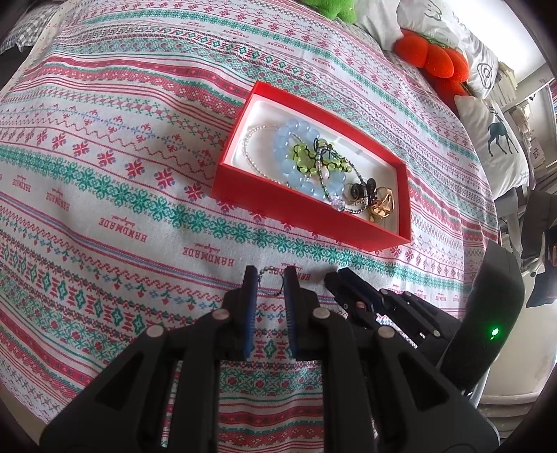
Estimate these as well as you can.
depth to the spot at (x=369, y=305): 141mm.
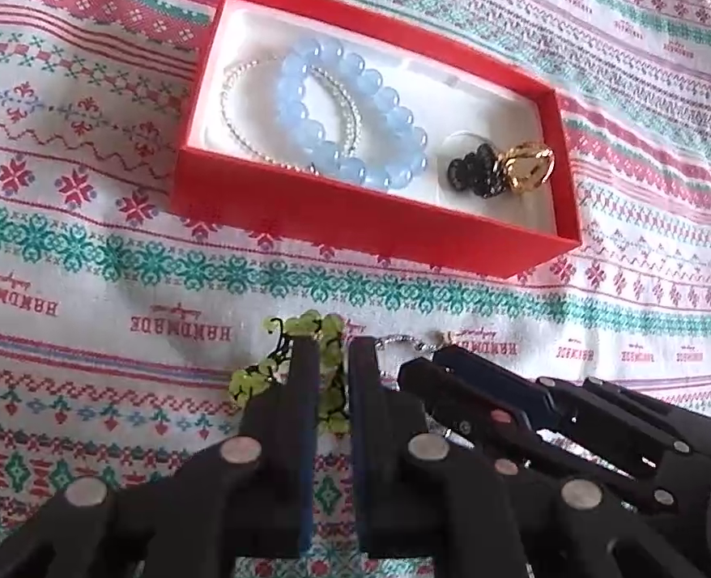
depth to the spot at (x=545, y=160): 224mm.
